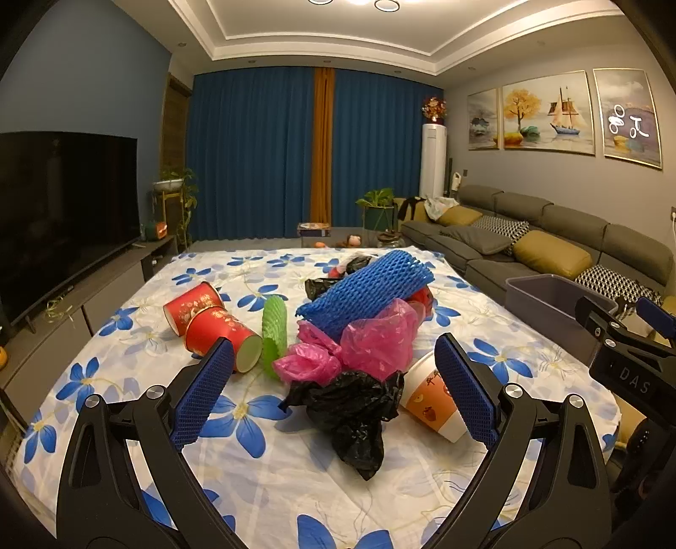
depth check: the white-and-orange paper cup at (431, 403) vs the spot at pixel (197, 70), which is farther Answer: spot at pixel (197, 70)
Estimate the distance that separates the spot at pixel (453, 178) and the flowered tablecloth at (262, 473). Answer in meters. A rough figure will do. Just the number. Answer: 3.62
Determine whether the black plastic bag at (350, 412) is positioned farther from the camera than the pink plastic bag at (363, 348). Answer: No
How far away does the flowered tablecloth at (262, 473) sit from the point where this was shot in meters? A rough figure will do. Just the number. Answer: 0.16
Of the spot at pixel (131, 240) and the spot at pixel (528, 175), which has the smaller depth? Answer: spot at pixel (131, 240)
